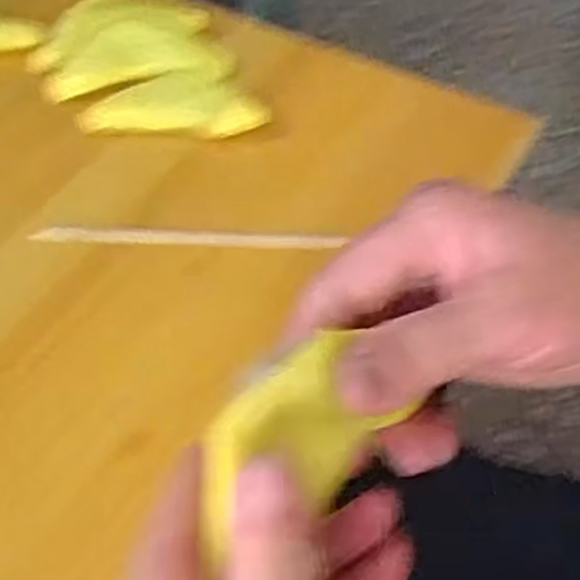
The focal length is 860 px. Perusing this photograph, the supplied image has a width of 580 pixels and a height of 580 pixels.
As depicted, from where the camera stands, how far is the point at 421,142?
552 millimetres

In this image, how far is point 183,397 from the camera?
410 mm

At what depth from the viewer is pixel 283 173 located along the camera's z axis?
53.8 cm

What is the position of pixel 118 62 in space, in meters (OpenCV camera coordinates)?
(-0.107, -0.142, 0.541)

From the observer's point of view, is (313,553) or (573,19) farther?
(573,19)

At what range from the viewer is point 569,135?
124.0cm

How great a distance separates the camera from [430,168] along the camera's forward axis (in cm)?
56.5

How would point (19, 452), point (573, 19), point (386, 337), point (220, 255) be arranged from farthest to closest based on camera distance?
point (573, 19), point (220, 255), point (19, 452), point (386, 337)

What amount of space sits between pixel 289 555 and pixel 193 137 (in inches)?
13.85

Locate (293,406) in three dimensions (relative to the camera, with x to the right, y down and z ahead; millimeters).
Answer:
(1, 31, 232)

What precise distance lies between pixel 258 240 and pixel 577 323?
9.10 inches

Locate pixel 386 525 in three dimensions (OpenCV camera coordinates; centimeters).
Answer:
(2.8, 6.8, 24.6)

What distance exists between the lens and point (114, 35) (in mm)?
550

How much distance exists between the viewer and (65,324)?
438 mm

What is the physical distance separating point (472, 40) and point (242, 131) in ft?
3.052

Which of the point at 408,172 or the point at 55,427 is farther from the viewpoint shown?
the point at 408,172

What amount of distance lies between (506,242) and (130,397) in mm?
219

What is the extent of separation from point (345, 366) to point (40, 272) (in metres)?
0.273

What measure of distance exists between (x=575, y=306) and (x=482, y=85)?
1.191 m

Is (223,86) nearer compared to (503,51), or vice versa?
(223,86)

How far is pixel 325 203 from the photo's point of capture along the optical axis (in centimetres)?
55.8

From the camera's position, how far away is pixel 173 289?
44.3 centimetres

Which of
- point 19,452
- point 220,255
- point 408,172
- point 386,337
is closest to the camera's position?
point 386,337
